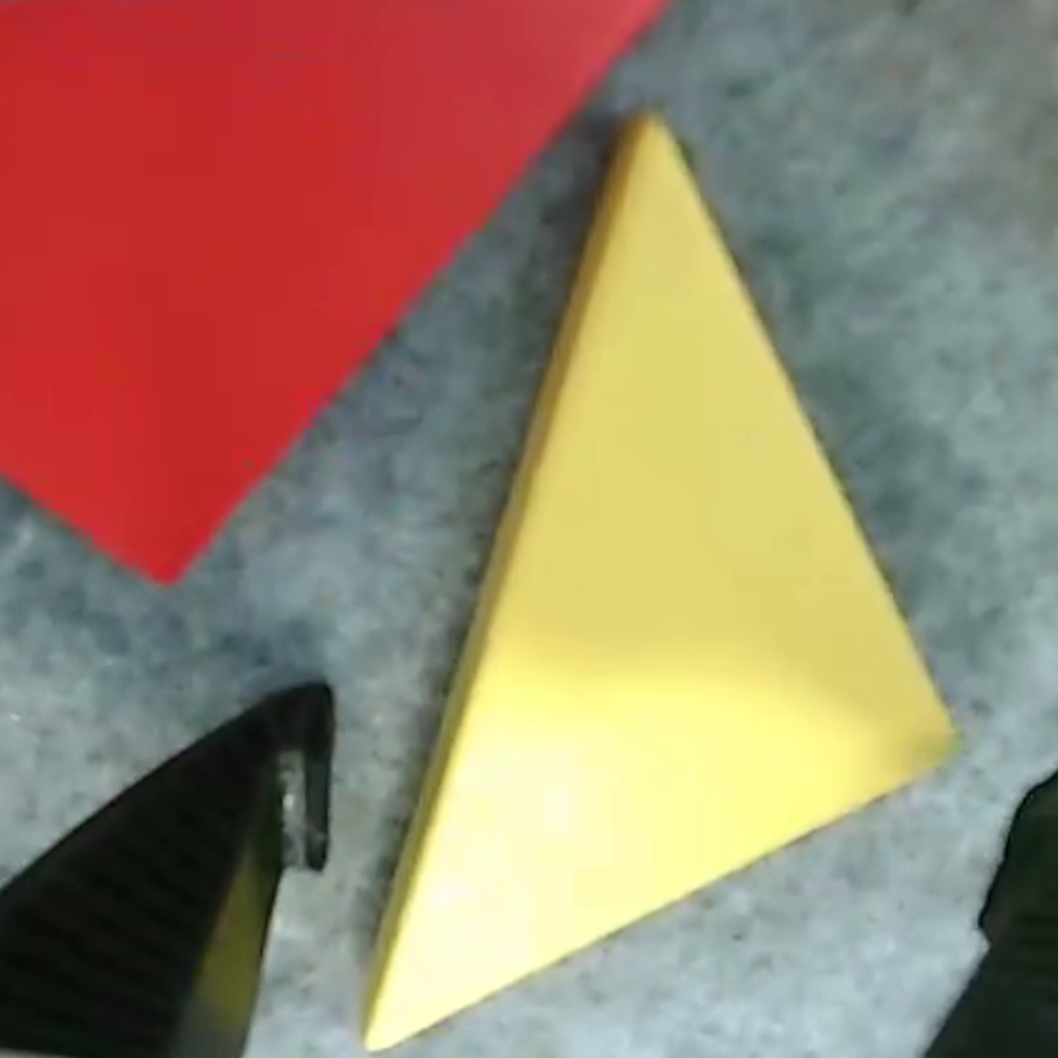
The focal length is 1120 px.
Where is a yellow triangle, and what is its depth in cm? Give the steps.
Location: (651, 634)
Edges: (486, 575), (948, 714)
Size in pixels = √((948 − 486)² + (714 − 575)²) = 482 px
Real size ≈ 4.9 cm
Distance from the camera = focal length × real size / size in pixels = 1120 × 4.9 / 482 = 11.4 cm
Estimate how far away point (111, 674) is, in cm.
11.4
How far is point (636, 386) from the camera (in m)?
0.099
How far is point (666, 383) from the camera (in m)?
0.099
